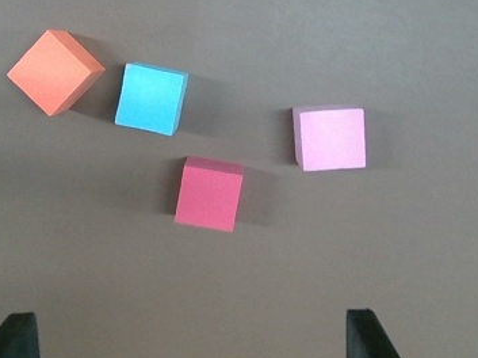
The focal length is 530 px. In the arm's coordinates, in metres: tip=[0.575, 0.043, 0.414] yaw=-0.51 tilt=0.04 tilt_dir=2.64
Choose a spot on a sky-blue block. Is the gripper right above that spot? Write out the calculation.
Sky-blue block: at (153, 91)
Spot straight below the gripper: (228, 137)
Offset right in the image ≈ -0.071 m
Offset up in the image ≈ 0.054 m
Image right, in the arm's axes = (cos(yaw), sin(yaw)) = (cos(-0.51), sin(-0.51)) = (0.873, -0.488)
Image up, in the arm's axes = (-sin(yaw), cos(yaw)) = (0.488, 0.873)
Move = offset right × image right + offset up × image up = -0.071 × (0.873, -0.488) + 0.054 × (0.488, 0.873) = (-0.036, 0.082) m
Goal = tip + move = (0.575, 0.043) + (-0.036, 0.082) = (0.539, 0.125) m
Distance to move = √((-0.036)² + 0.082²) = 0.090 m
Lined up (within 0.02 m)? 0.090 ≥ 0.02, so no
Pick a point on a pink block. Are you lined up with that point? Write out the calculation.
Pink block: at (211, 185)
Spot straight below the gripper: (228, 137)
Offset right in the image ≈ -0.016 m
Offset up in the image ≈ -0.040 m
Image right, in the arm's axes = (cos(yaw), sin(yaw)) = (cos(-0.51), sin(-0.51)) = (0.873, -0.488)
Image up, in the arm's axes = (-sin(yaw), cos(yaw)) = (0.488, 0.873)
Move = offset right × image right + offset up × image up = -0.016 × (0.873, -0.488) + (-0.040) × (0.488, 0.873) = (-0.033, -0.027) m
Goal = tip + move = (0.575, 0.043) + (-0.033, -0.027) = (0.542, 0.016) m
Distance to move = √((-0.033)² + (-0.027)²) = 0.043 m
Lined up (within 0.02 m)? 0.043 ≥ 0.02, so no
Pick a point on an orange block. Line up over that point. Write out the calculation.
Orange block: at (57, 69)
Spot straight below the gripper: (228, 137)
Offset right in the image ≈ -0.165 m
Offset up in the image ≈ 0.077 m
Image right, in the arm's axes = (cos(yaw), sin(yaw)) = (cos(-0.51), sin(-0.51)) = (0.873, -0.488)
Image up, in the arm's axes = (-sin(yaw), cos(yaw)) = (0.488, 0.873)
Move = offset right × image right + offset up × image up = -0.165 × (0.873, -0.488) + 0.077 × (0.488, 0.873) = (-0.106, 0.148) m
Goal = tip + move = (0.575, 0.043) + (-0.106, 0.148) = (0.469, 0.191) m
Distance to move = √((-0.106)² + 0.148²) = 0.182 m
Lined up before the move (within 0.02 m)? 0.182 ≥ 0.02, so no
